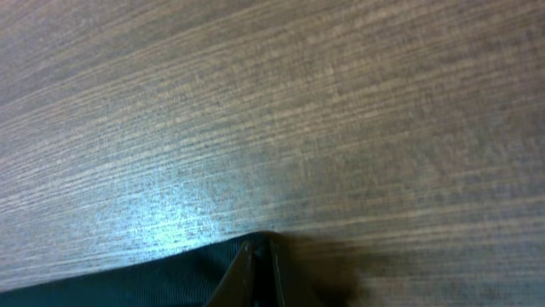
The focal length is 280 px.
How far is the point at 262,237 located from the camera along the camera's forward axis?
0.103 m

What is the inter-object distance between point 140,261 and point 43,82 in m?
0.136

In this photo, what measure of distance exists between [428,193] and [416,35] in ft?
0.178

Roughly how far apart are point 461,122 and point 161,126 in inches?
4.74

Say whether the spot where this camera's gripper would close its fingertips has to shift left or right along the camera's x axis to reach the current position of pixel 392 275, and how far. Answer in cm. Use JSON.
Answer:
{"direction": "right", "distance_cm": 3.9}

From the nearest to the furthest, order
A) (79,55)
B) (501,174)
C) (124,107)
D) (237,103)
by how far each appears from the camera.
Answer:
(501,174) → (237,103) → (124,107) → (79,55)

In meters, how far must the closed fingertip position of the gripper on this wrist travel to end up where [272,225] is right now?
0.011

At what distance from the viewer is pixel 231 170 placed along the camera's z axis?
113 mm

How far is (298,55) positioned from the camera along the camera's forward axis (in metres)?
0.111

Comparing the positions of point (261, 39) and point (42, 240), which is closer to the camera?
point (261, 39)

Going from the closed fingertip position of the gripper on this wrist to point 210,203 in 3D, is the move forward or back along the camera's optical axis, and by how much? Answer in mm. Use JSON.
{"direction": "forward", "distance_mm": 20}

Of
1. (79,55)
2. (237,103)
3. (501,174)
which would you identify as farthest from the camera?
(79,55)

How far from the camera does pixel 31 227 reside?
6.06 inches

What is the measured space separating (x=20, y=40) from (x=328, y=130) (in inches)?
8.87

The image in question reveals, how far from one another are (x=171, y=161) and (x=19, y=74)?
0.149 m

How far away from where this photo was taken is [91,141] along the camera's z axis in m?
0.147

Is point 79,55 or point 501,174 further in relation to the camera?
point 79,55

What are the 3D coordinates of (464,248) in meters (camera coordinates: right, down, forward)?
(0.057, 0.028, 0.081)

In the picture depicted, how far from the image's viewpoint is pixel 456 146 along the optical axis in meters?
0.086

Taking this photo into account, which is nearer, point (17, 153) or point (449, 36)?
point (449, 36)

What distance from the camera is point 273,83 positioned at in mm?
113

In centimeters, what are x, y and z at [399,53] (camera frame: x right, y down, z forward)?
(4.6, -3.5, 9.7)

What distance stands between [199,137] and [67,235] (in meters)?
0.092

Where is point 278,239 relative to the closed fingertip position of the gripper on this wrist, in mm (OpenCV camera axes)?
(4, -3, 7)

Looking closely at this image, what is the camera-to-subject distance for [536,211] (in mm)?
76

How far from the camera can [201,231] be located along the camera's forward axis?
11.4 centimetres

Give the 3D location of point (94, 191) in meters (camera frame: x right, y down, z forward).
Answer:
(-0.090, 0.020, 0.141)
